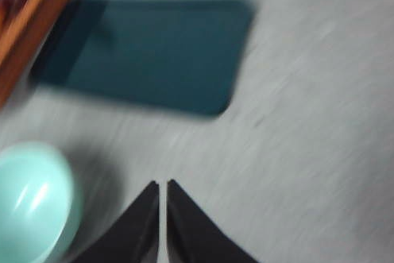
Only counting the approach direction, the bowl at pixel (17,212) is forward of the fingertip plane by 21 centimetres.
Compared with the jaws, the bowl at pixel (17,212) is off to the left.
